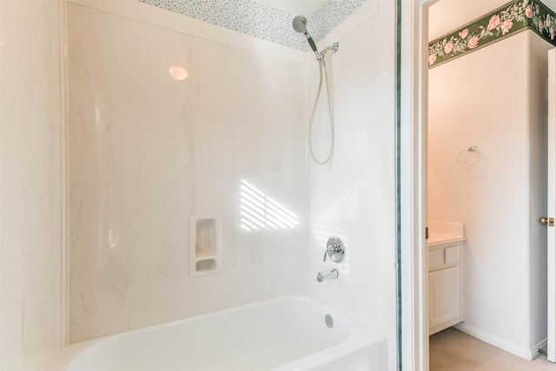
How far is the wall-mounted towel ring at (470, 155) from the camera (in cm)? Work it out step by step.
Edge pixels: (457, 157), (480, 157)
Real size ≈ 20.7 cm
Size in the image = 480 - 457 = 23 px
Focal length ≈ 270 px
Distance from the camera = focal length * real size / size in the image = 270 * 20.7 / 23 = 243.0 cm
